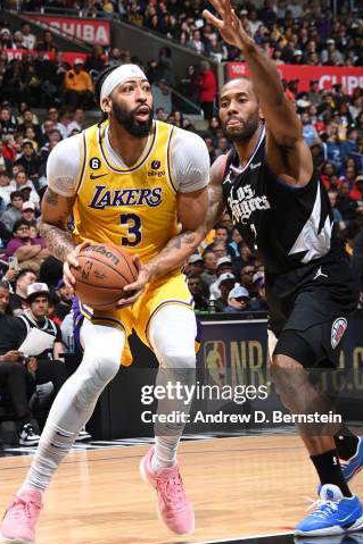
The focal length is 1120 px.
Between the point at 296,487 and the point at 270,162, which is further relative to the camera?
the point at 296,487

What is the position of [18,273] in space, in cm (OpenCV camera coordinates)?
(-169, 1, 1158)

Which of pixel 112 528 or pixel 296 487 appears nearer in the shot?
pixel 112 528

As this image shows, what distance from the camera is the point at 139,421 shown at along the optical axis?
34.0 feet

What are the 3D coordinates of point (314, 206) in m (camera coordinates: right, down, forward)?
(0.65, -0.32, 5.43)

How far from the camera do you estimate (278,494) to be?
6843 mm

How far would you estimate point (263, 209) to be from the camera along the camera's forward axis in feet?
17.7

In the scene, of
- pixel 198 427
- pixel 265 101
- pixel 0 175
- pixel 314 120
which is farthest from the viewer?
pixel 314 120

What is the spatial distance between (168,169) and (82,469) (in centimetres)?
356

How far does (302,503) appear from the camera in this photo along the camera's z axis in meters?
6.45

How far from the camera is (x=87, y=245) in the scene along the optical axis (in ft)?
17.2

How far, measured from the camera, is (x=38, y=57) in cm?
1928

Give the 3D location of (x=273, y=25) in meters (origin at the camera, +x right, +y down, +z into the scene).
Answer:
(2.20, -5.90, 26.77)

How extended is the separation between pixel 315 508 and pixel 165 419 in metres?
1.13

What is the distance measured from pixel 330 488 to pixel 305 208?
1.37 m

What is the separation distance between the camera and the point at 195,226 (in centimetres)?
555

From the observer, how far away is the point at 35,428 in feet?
33.0

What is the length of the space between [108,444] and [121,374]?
679 millimetres

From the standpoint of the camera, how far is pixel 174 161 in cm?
546

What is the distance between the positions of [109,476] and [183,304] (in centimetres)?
284

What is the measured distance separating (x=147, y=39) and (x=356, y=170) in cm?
561

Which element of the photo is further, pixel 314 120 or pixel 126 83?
pixel 314 120

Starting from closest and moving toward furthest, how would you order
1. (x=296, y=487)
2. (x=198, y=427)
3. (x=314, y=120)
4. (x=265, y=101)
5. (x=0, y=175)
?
(x=265, y=101) < (x=296, y=487) < (x=198, y=427) < (x=0, y=175) < (x=314, y=120)
